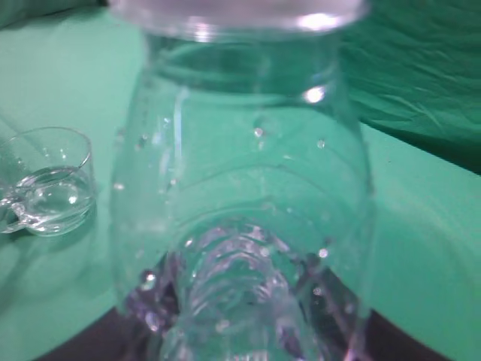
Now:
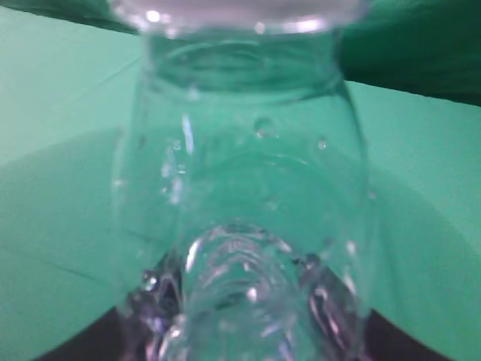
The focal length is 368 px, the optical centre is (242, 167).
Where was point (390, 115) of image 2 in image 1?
out of view
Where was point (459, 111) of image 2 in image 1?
out of view
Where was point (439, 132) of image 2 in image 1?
out of view
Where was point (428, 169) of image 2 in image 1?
out of view
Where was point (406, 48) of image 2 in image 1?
out of view
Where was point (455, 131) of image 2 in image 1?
out of view
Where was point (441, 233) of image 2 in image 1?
out of view
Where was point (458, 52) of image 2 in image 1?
out of view
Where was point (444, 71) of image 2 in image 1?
out of view
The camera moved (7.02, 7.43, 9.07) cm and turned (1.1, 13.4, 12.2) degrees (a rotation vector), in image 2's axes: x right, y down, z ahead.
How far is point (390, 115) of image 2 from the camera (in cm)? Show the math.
Same point in image 1: out of view, so can't triangulate
Depth ~ 38.1 cm
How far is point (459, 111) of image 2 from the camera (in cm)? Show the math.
Same point in image 1: out of view, so can't triangulate
Depth ~ 39.3 cm
